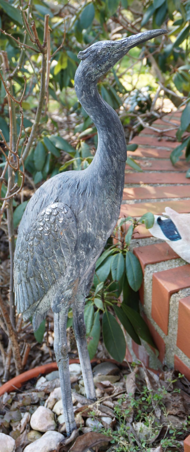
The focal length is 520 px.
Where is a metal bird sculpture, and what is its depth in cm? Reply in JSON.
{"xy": [73, 222], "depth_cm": 98.3}
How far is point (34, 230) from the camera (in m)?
1.034
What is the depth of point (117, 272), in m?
1.343
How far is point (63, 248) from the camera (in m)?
1.001
